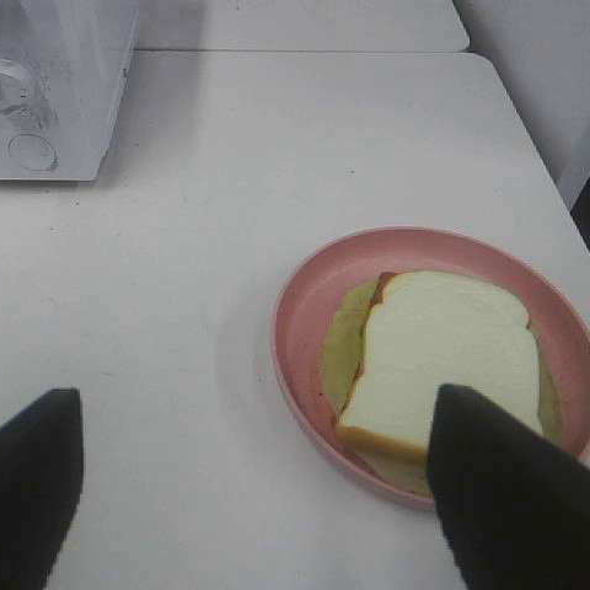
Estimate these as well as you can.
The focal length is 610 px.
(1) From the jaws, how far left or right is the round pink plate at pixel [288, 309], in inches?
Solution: 1 inch right
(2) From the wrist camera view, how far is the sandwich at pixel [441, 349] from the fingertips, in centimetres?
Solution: ~27 centimetres
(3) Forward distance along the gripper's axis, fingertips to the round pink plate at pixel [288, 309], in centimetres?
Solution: ~28 centimetres
